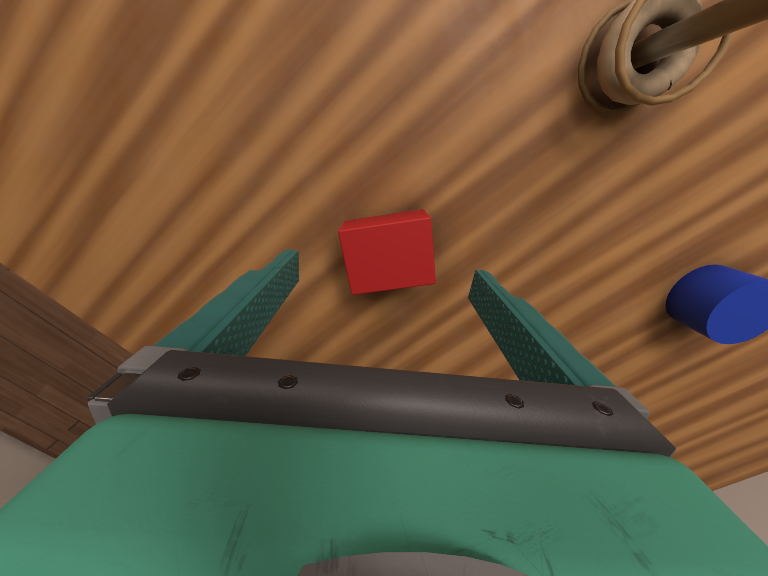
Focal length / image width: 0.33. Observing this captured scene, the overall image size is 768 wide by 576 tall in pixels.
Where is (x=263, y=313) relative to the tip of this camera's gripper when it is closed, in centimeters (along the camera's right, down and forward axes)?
(-6.4, 2.3, -6.4)

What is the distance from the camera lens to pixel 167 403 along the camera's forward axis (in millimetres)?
60

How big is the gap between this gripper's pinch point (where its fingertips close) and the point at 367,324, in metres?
0.171

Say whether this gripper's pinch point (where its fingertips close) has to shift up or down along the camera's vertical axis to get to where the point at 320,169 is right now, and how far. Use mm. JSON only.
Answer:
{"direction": "up", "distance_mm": 114}

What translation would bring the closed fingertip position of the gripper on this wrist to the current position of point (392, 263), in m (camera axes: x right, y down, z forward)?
(0.007, -0.015, 0.072)

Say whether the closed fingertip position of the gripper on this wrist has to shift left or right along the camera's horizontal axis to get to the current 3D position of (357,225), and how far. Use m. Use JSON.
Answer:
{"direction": "left", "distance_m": 0.028}

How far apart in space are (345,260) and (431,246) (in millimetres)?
86

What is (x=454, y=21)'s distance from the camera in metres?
0.242

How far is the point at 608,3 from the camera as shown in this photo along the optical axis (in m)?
0.237

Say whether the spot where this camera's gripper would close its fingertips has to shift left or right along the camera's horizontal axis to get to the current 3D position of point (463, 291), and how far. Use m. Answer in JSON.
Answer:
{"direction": "right", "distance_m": 0.097}

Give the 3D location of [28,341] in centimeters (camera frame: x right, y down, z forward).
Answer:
(-160.8, 24.2, 126.1)

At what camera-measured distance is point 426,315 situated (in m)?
0.362

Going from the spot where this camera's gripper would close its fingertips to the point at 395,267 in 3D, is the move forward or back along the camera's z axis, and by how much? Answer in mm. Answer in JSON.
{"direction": "forward", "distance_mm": 74}

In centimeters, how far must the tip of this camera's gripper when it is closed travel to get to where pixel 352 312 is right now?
16.3

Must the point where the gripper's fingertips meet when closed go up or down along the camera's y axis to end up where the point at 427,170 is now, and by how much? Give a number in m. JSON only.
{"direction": "up", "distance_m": 0.113}

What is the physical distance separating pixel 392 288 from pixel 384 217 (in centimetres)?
7.5

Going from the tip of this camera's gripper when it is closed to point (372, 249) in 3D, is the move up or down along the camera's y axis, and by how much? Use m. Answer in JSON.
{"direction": "up", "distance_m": 0.028}

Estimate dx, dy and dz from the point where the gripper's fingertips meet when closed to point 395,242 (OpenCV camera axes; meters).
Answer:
(0.009, -0.035, 0.063)

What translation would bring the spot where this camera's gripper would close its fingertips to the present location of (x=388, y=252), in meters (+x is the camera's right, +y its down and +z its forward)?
(0.003, -0.025, 0.067)

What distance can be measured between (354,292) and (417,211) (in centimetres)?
10.9
